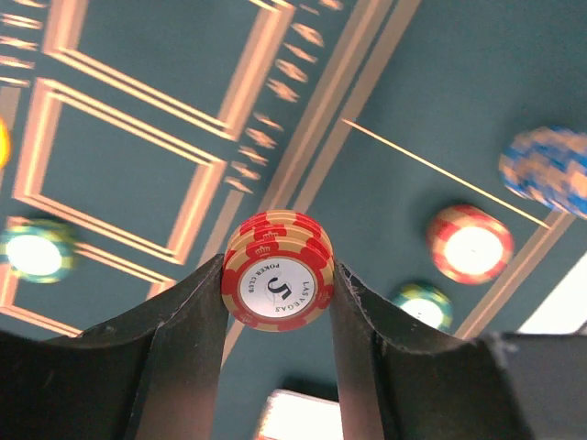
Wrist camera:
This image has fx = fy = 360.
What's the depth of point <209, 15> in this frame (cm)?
18.9 centimetres
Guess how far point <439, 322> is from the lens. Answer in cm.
24.5 centimetres
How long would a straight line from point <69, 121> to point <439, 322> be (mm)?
266 millimetres
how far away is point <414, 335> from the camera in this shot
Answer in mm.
73 millimetres
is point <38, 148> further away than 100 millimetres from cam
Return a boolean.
True
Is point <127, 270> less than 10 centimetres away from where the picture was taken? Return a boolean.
False
